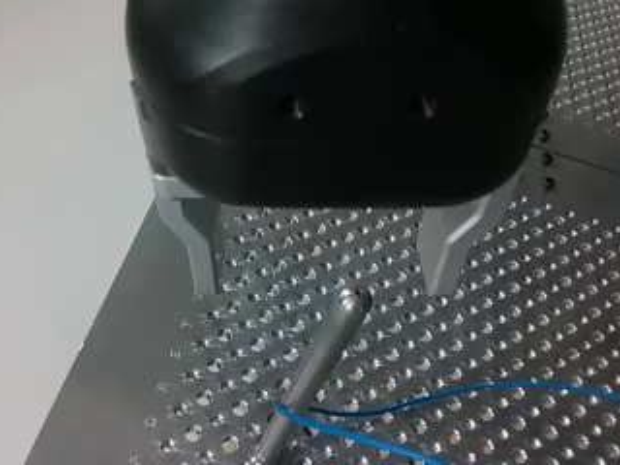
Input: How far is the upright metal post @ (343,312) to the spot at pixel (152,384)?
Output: 16.7 cm
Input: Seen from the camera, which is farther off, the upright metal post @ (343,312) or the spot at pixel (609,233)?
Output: the spot at pixel (609,233)
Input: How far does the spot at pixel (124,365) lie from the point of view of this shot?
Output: 31.5 cm
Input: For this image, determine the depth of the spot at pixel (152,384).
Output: 31.2 cm
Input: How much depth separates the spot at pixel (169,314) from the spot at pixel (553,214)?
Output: 13.3 cm
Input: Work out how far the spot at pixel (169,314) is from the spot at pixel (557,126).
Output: 39.4 cm
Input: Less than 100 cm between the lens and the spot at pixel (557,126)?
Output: yes
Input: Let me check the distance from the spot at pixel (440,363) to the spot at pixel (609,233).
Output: 20.5 cm
